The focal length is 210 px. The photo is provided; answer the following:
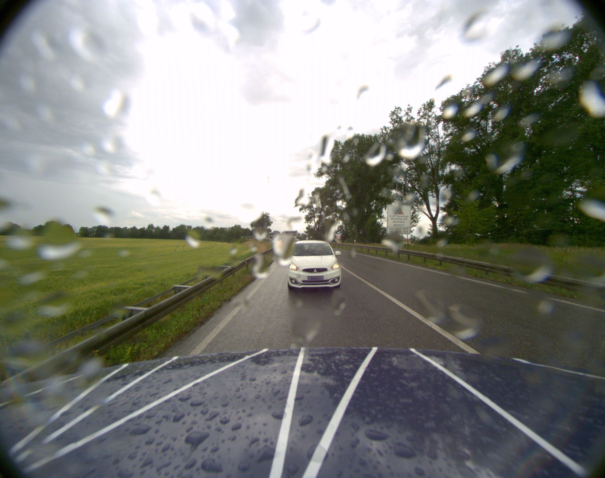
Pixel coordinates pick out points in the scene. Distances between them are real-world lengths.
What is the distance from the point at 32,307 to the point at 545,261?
21.6 metres

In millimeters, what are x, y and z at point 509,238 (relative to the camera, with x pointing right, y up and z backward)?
(27543, 342, -28384)

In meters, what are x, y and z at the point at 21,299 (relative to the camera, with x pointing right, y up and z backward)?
(-11.51, -2.37, -8.65)

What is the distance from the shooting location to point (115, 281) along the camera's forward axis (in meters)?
12.6

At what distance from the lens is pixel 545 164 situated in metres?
26.0

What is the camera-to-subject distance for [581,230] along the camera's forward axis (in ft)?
77.5

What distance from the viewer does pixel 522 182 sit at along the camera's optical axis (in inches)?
1135

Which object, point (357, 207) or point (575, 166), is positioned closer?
point (575, 166)

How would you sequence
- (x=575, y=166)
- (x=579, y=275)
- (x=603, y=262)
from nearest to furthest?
(x=579, y=275)
(x=603, y=262)
(x=575, y=166)

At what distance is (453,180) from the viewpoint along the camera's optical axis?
47.7 meters

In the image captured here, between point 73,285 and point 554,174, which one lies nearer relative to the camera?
point 73,285

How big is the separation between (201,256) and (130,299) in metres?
24.1

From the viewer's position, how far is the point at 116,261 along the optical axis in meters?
22.9

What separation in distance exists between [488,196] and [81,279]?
5323 cm

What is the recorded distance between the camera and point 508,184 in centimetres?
3337

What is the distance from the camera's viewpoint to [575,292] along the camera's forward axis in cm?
513

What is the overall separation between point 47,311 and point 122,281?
6.76 m

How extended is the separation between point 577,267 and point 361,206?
45.3 meters

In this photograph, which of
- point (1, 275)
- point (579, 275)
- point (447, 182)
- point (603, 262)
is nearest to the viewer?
point (579, 275)

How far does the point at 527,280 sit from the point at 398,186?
48.8 meters

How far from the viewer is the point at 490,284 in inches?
281

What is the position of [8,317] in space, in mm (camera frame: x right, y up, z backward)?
(-8810, -2269, -6346)

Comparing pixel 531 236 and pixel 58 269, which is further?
pixel 531 236
